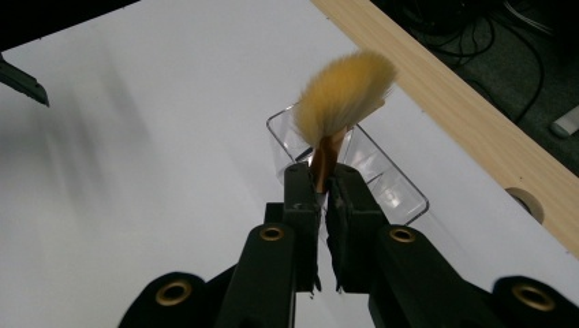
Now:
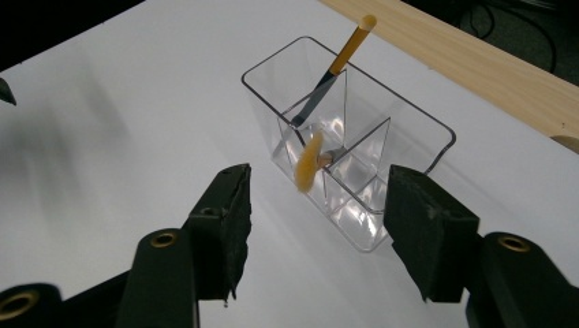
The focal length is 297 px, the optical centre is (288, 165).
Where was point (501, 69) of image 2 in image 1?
[482, 119]
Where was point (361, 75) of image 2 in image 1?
[363, 137]
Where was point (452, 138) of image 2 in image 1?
[426, 206]
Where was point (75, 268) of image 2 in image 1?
[99, 252]
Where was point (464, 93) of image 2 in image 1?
[447, 141]
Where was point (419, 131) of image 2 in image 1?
[403, 191]
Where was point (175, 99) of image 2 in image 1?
[193, 104]
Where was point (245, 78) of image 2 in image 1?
[269, 124]
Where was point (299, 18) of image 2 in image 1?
[314, 40]
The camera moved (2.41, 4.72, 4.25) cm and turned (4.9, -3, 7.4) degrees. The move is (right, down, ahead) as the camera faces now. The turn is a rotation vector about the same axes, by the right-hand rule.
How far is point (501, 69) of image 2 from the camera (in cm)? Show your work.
Match in image 1: (482, 119)
Lens distortion: small
Corrected for the turn = (482, 119) rotated by (-4.9, 3, -7.4) degrees = (496, 117)
Parallax in y = 117 - 69 = 48 px
Pixels from centre = 117 - 165 = -48 px
Depth = (focal length * move down - pixels from centre * move ahead) / parallax = (297 * 4.72 - (-48) * 4.25) / 48 = (1401.84 - (-204)) / 48 = 1605.84 / 48 = 33.5 cm
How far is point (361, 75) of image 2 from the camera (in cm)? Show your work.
Match in image 1: (363, 137)
Lens distortion: small
Corrected for the turn = (363, 137) rotated by (-4.9, 3, -7.4) degrees = (377, 152)
Parallax in y = 152 - 75 = 77 px
Pixels from centre = 152 - 165 = -13 px
Depth = (focal length * move down - pixels from centre * move ahead) / parallax = (297 * 4.72 - (-13) * 4.25) / 77 = (1401.84 - (-55.25)) / 77 = 1457.09 / 77 = 18.9 cm
